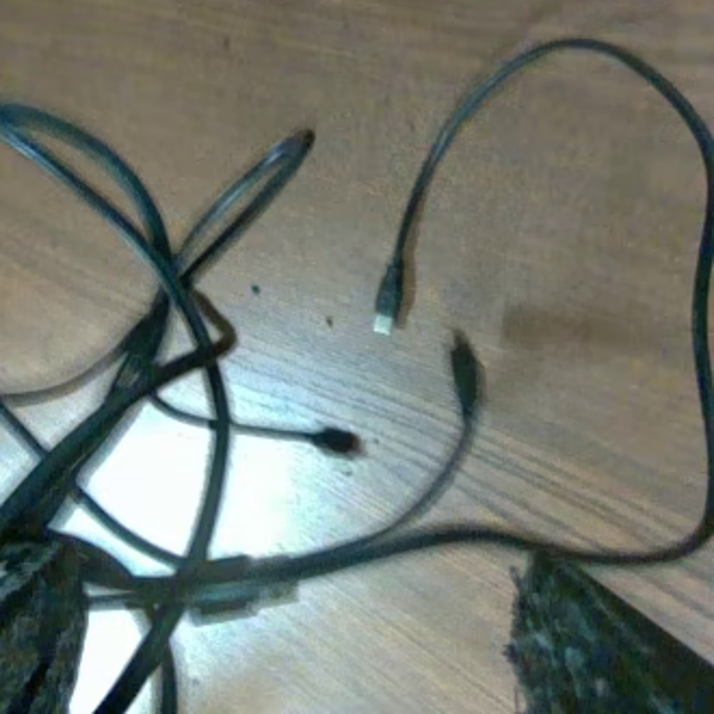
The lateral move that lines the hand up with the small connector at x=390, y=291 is three centimetres to the right.
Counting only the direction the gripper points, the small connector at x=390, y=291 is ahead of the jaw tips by twenty centimetres.
